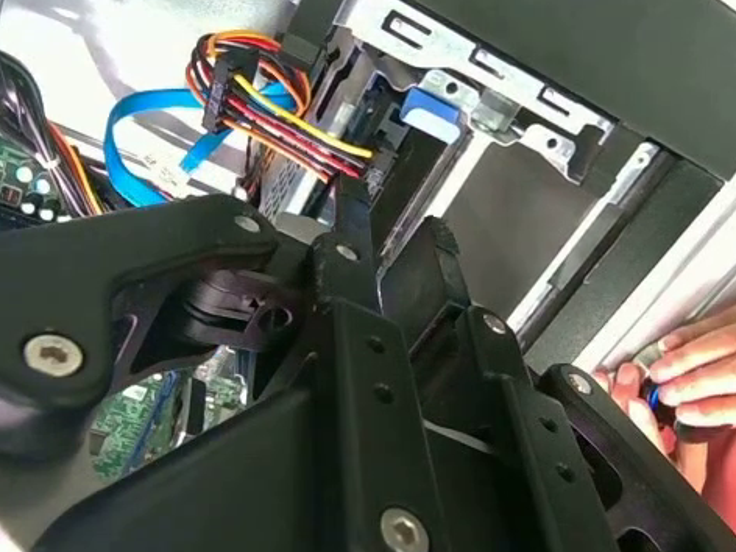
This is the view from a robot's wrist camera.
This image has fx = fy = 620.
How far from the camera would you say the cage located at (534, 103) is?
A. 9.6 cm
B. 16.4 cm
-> B
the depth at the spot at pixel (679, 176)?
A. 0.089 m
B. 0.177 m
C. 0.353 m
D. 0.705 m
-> B
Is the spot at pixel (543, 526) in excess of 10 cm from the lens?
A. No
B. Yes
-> A
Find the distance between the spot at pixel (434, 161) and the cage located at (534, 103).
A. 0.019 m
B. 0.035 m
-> B
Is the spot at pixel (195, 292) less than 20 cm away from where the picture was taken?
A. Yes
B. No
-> A
